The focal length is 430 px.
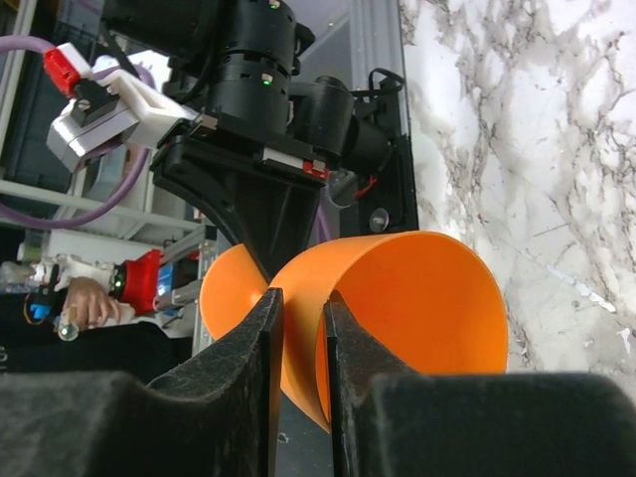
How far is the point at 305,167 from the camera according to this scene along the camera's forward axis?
28.2cm

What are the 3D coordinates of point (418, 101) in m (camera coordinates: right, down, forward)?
(0.120, -0.163, 0.513)

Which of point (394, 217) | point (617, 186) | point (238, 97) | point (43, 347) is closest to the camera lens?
point (238, 97)

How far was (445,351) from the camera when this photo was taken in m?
0.180

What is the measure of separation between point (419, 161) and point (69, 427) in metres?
0.494

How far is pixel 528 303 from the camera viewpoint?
0.366 metres

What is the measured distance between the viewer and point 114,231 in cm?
219.1

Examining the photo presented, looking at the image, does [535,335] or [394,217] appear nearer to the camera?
[535,335]

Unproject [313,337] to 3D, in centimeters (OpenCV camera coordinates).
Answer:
(-0.1, 3.0, 13.1)

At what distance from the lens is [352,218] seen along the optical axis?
22.23 inches

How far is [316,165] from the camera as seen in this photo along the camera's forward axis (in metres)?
0.285

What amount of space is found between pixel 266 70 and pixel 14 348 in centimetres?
106.2

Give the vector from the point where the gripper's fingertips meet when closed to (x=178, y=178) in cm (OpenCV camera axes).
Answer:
(-8.3, -5.7, 12.1)

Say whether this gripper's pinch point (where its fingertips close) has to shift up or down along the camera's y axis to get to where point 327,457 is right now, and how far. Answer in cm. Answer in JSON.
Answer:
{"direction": "down", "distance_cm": 24.8}

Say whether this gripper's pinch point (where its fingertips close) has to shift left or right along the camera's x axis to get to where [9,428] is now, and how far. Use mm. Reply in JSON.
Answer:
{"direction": "left", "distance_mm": 19}

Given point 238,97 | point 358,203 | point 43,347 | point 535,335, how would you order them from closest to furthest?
point 238,97, point 535,335, point 358,203, point 43,347

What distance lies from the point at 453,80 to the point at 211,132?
33.1 cm

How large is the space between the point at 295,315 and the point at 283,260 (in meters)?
0.147

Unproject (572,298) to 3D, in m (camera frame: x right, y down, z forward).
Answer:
(0.203, 0.048, 0.339)

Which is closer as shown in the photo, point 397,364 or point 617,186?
point 397,364

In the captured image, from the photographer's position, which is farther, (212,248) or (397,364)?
(212,248)

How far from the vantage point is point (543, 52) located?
1.303 feet

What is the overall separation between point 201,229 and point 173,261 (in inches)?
6.80

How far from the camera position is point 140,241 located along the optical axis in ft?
7.536

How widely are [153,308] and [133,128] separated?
89.1 centimetres

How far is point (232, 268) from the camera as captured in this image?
27.8 centimetres

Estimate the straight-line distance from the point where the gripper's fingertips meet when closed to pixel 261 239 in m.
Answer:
0.138
